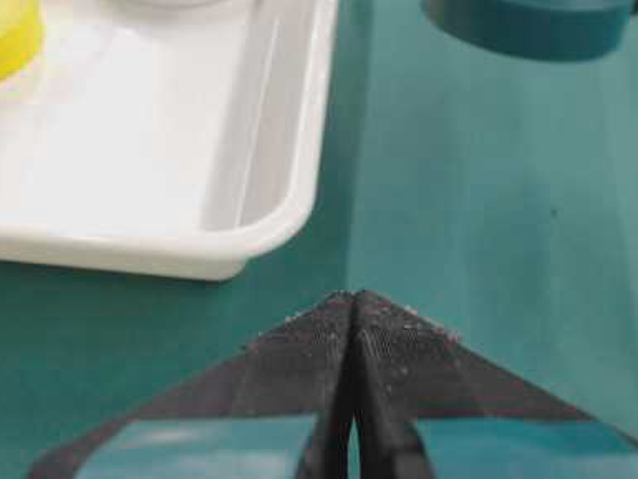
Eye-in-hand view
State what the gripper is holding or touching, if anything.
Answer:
The gripper doesn't appear to be holding anything.
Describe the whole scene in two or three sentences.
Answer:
A white tray with rounded corners sits on a green surface at the upper left, with something yellow partly visible at its left edge. A dark teal object with a rounded edge is cut off at the top right. Dark gripper fingers with light teal panels come in from the bottom of the view and meet near the middle.
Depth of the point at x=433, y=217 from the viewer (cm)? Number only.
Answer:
39.0
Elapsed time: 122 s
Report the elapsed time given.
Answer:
The elapsed time is 122 s.
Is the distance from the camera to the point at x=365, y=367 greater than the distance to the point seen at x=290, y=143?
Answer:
Nope.
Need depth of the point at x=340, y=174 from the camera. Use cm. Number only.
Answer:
40.5
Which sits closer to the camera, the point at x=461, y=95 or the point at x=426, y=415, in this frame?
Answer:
point at x=426, y=415
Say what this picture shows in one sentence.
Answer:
A dark gripper with teal panels points over a green surface, with part of a white tray at the upper left and a dark teal rounded object at the top right.
